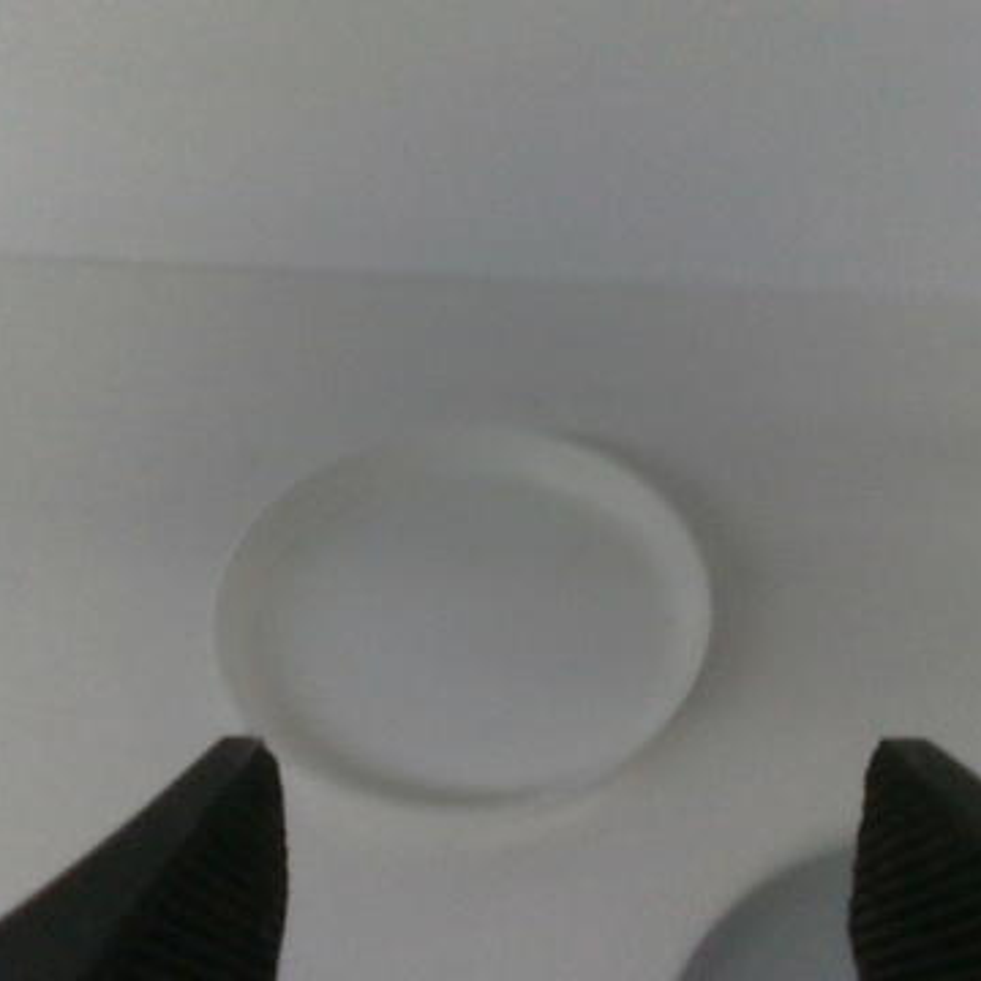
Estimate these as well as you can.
<question>Please report the distance between the fingertips and the white bowl at x=467, y=606.
(A) 25 cm
(B) 50 cm
(C) 70 cm
(D) 36 cm</question>
<answer>(D) 36 cm</answer>
